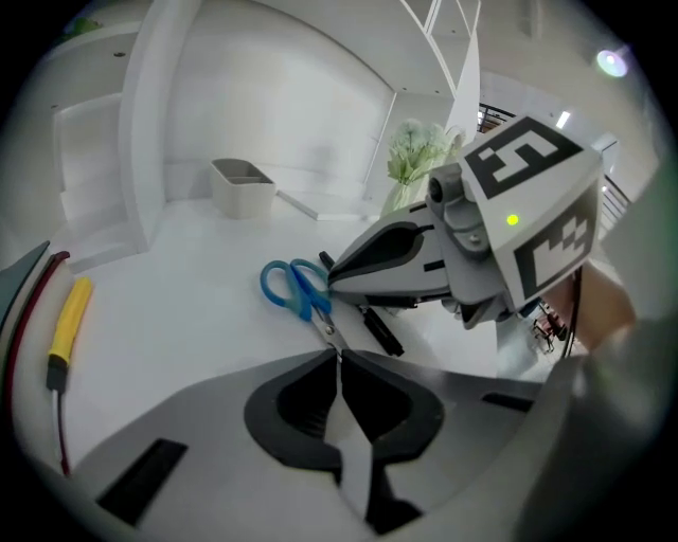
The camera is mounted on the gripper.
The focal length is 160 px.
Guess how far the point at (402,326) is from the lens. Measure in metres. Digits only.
0.158
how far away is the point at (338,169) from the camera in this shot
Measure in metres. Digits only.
0.526
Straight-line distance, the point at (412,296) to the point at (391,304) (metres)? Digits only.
0.019
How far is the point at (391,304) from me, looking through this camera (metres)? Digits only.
0.118
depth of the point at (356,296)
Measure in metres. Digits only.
0.131
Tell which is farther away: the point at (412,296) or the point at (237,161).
point at (237,161)
